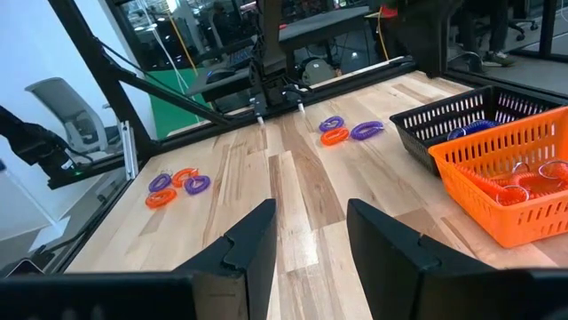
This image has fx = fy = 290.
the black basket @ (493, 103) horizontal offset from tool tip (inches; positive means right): 11
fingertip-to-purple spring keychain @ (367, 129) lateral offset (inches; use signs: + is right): 5
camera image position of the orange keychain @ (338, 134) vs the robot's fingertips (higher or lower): higher
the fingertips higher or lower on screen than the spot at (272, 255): higher
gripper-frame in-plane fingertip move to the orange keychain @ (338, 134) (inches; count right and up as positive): [3, -3]
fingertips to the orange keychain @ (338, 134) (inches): 17
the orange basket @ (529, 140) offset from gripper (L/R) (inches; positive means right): 10
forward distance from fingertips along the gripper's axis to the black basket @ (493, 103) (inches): 12
